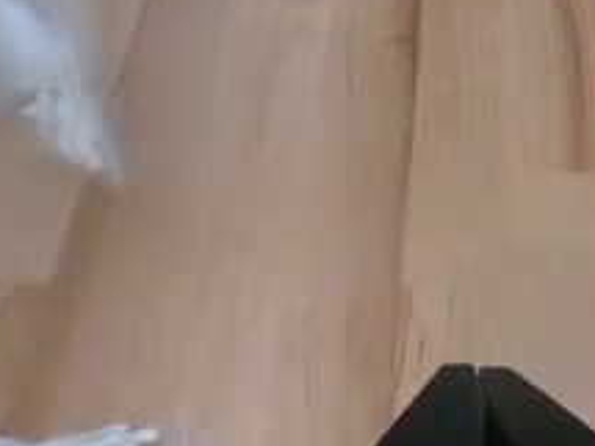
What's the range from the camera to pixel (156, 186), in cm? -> About 39.1 cm.
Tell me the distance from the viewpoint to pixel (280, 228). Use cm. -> About 37.5 cm.
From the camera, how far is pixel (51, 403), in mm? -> About 335 mm.
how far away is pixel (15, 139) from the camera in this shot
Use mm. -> About 410 mm.
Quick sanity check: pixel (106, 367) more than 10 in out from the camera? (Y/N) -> Y.
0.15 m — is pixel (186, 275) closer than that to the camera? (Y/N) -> N.
